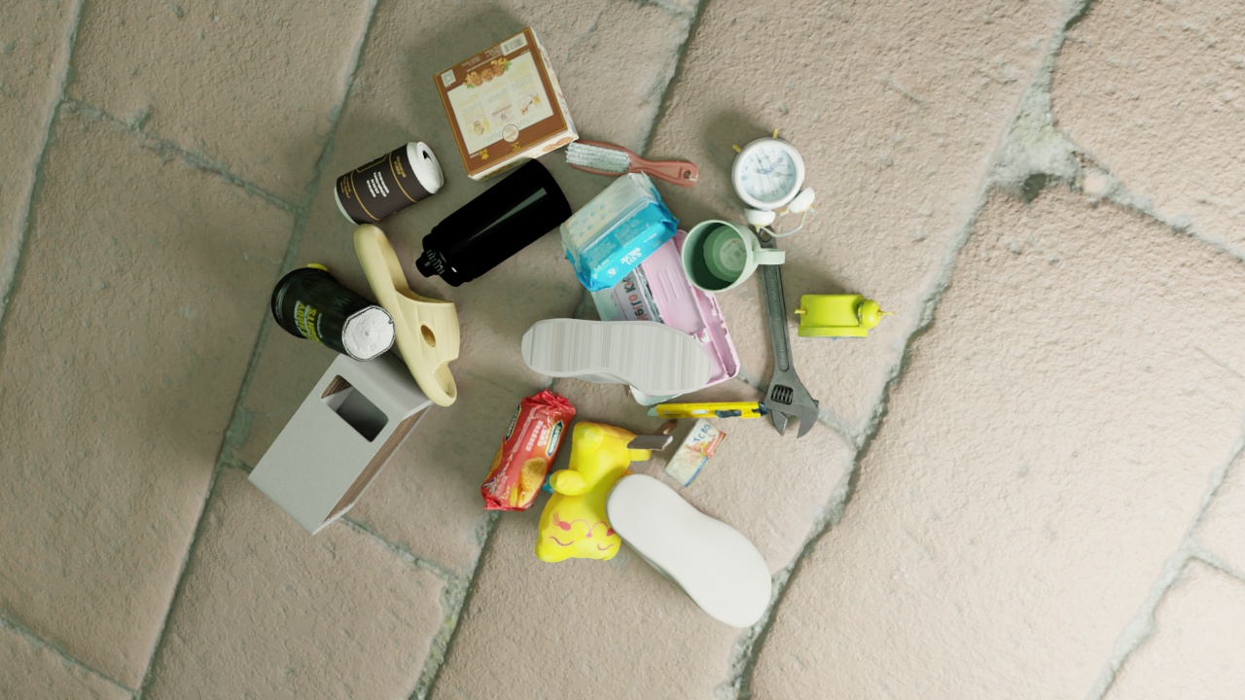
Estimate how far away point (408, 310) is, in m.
1.121
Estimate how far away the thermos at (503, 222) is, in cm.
113.8
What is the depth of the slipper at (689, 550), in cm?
116.5
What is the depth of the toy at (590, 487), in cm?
116.6
